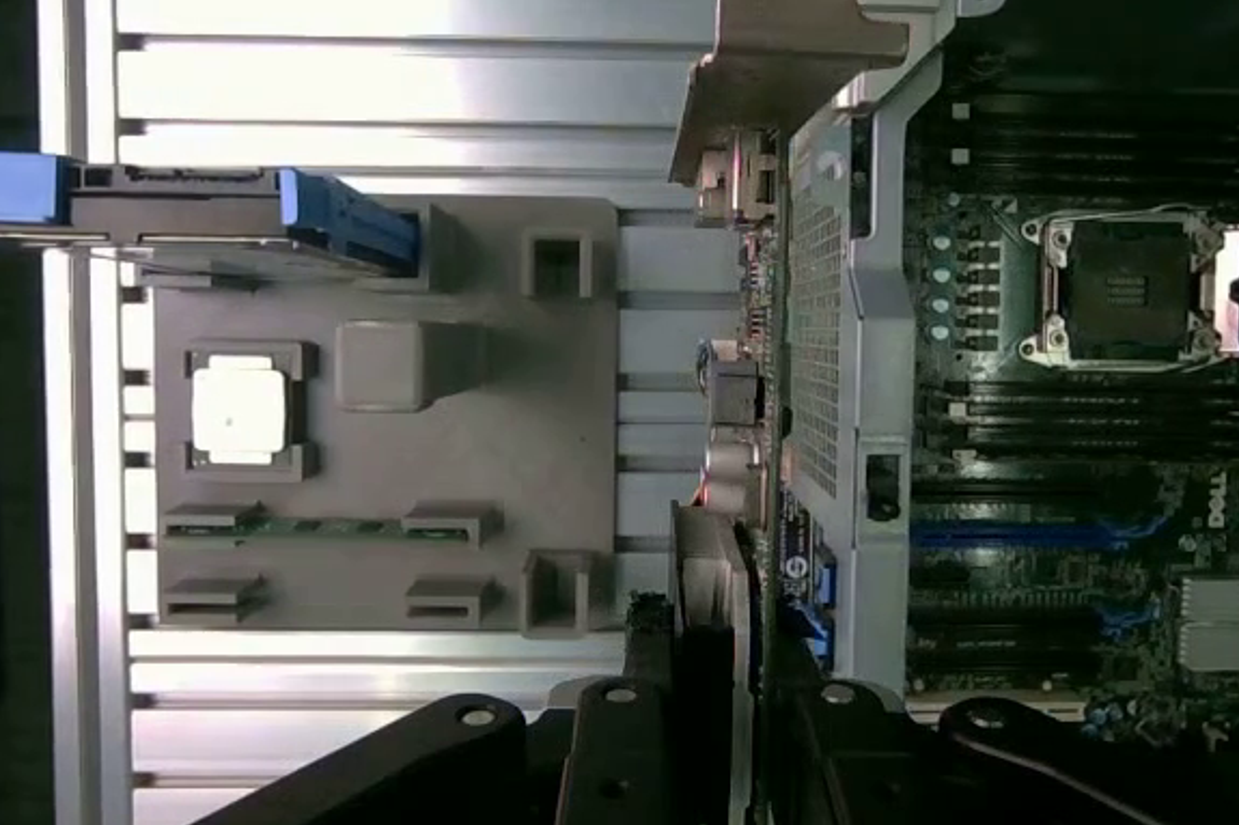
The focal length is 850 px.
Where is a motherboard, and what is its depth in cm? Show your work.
Pixel: (1138, 266)
Opposite edges: (1135, 95), (1135, 737)
Size in the image = 737 - 95 = 642 px
Physical size: about 30.6 cm
Depth = focal length * physical size / size in the image = 850 * 30.6 / 642 = 40.5 cm
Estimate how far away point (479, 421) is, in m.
0.41
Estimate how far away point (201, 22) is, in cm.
40.0
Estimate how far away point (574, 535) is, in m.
0.41
